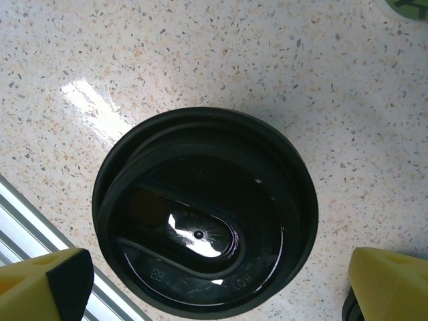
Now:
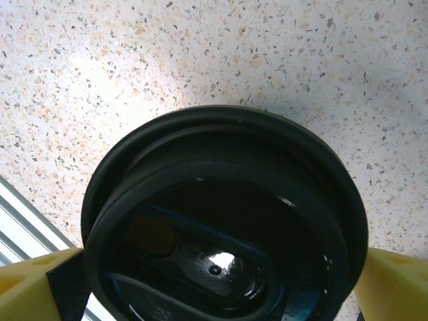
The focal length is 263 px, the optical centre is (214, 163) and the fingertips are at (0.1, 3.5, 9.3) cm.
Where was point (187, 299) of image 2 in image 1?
[178, 259]
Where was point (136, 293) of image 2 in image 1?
[137, 256]
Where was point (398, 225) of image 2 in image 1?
[373, 218]
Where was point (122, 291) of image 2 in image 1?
[125, 254]
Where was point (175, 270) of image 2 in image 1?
[167, 236]
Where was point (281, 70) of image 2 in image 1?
[260, 83]
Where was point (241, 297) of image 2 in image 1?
[220, 257]
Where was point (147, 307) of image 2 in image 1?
[146, 269]
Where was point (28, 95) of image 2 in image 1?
[39, 111]
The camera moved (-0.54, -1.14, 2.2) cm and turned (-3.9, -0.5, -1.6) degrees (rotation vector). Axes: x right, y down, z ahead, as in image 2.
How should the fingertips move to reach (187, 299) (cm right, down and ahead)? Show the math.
In image 1: (178, 259)
Lens distortion: small
With the camera's turn undone = (178, 259) rotated by (3.9, 0.5, 1.6) degrees = (179, 238)
Disparity in y = 238 - 299 = -61 px
Pixels from centre = 238 - 163 = 75 px
Depth = (focal length × move down - pixels from centre × move ahead) / disparity = (263 × (-1.14) - 75 × 2.2) / (-61) = (-299.82 - 165) / (-61) = -464.82 / (-61) = 7.6 cm
Right of the camera = (x - centre x) × depth / focal length = (187 - 214) × 7.6 / 263 = -0.8 cm
Down from the camera = (y - centre y) × depth / focal length = (299 - 163) × 7.6 / 263 = 3.9 cm
From the fingertips = (right, down, depth) - fingertips = (-0.8, 3.9, 7.6) - (0.1, 3.5, 9.3) = (-0.9, 0.4, -1.7) cm
Between the fingers? yes
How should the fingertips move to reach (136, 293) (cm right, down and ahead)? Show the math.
In image 1: (137, 256)
Lens distortion: small
With the camera's turn undone = (137, 256) rotated by (3.9, 0.5, 1.6) degrees = (139, 234)
Disparity in y = 234 - 293 = -59 px
Pixels from centre = 234 - 163 = 71 px
Depth = (focal length × move down - pixels from centre × move ahead) / disparity = (263 × (-1.14) - 71 × 2.2) / (-59) = (-299.82 - 156.2) / (-59) = -456.02 / (-59) = 7.7 cm
Right of the camera = (x - centre x) × depth / focal length = (136 - 214) × 7.7 / 263 = -2.3 cm
Down from the camera = (y - centre y) × depth / focal length = (293 - 163) × 7.7 / 263 = 3.8 cm
From the fingertips = (right, down, depth) - fingertips = (-2.3, 3.8, 7.7) - (0.1, 3.5, 9.3) = (-2.4, 0.3, -1.6) cm
Between the fingers? maybe
